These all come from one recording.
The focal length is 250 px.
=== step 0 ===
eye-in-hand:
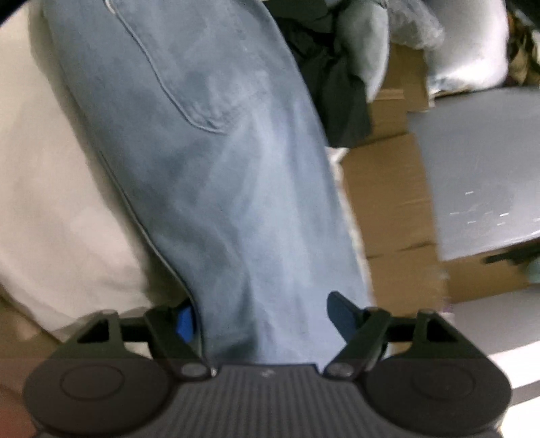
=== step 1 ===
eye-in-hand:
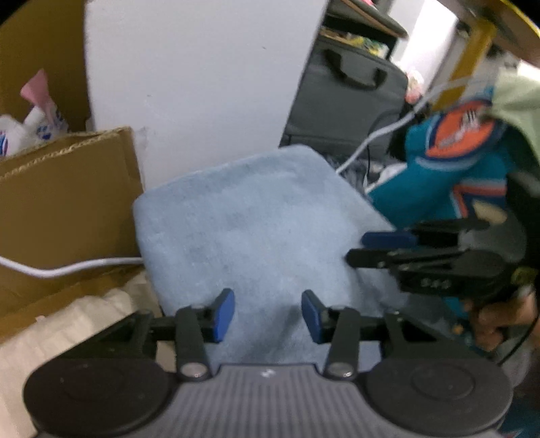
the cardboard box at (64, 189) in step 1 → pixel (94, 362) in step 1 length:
0.223 metres.
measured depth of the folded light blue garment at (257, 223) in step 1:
0.219 metres.
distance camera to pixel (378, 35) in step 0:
0.275 metres.
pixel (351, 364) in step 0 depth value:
0.063 metres.
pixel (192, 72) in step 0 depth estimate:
0.141 metres.
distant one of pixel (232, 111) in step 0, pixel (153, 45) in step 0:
Pixel (232, 111) in step 0.
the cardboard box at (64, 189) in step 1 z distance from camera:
0.190 metres.
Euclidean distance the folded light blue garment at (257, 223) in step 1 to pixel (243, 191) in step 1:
0.036 metres.
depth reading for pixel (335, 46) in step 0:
0.310 metres.
